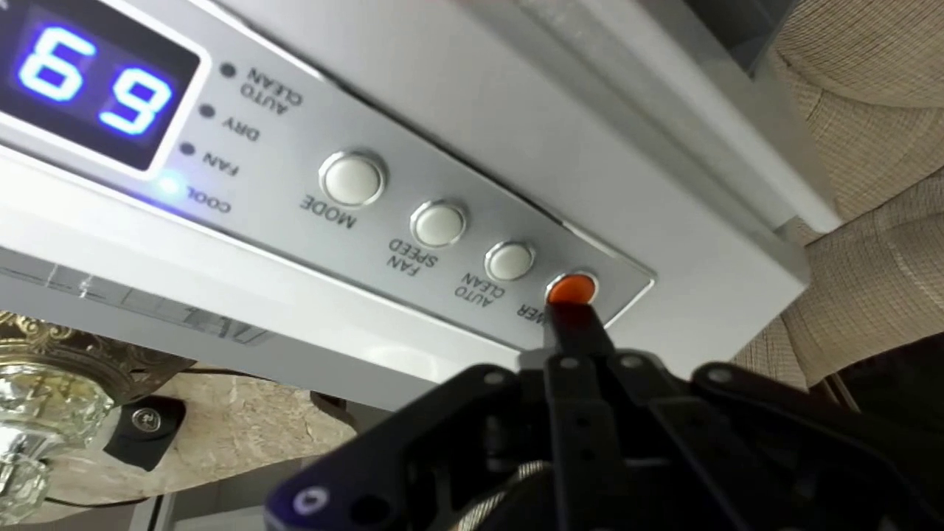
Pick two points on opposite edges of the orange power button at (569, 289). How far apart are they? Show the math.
Real span ≈ 1.5 cm
Endpoints: (549, 289), (596, 289)
Span in the image = 596 - 549 = 47 px
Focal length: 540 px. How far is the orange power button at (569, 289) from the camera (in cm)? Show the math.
Distance from the camera = focal length * real span / span in the image = 540 * 1.5 / 47 = 17.2 cm
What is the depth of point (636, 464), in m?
0.09
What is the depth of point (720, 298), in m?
0.18
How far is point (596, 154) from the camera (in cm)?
13.9
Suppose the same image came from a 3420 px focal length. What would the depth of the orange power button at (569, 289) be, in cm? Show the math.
Distance from the camera = focal length * real span / span in the image = 3420 * 1.5 / 47 = 109.1 cm
